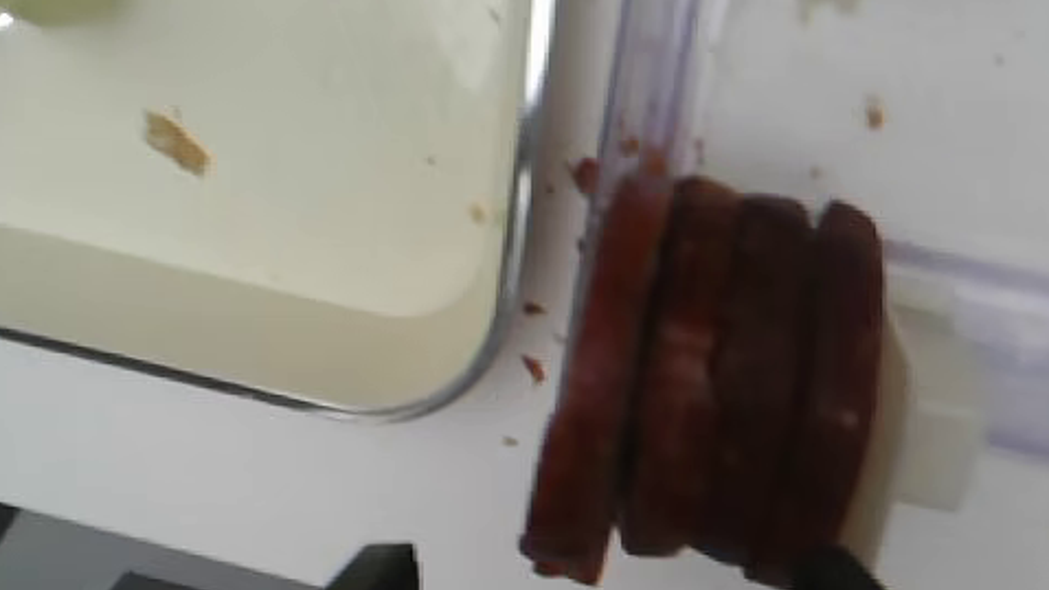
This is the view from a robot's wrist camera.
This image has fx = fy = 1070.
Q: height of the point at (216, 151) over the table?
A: 0 mm
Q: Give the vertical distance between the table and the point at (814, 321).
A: 51 mm
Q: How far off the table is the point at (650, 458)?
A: 59 mm
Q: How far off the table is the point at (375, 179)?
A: 0 mm
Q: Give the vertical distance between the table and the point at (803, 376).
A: 54 mm
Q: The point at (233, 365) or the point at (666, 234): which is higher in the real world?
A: the point at (666, 234)
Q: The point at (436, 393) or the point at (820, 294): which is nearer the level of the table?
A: the point at (436, 393)
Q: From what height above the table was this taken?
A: 187 mm
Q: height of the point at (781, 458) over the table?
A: 56 mm
